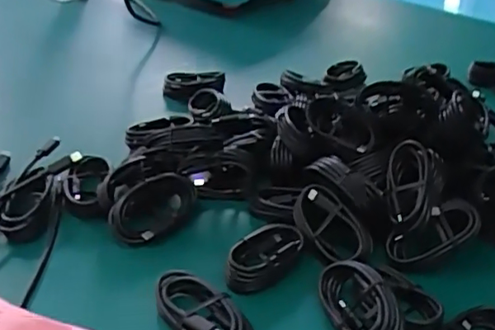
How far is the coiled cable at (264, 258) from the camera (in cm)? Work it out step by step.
Edges: (226, 285), (301, 233)
Real span: about 7.0 cm
Span in the image = sqrt((301 - 226)^2 + (285 - 233)^2) = 91 px
Focal length: about 570 px
Distance = focal length * real span / span in the image = 570 * 7.0 / 91 = 43.8 cm
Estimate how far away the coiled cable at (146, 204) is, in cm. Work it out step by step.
Edges: (112, 232), (194, 186)
Real span: about 7.7 cm
Span in the image = sqrt((194 - 112)^2 + (232 - 186)^2) = 94 px
Distance = focal length * real span / span in the image = 570 * 7.7 / 94 = 46.7 cm
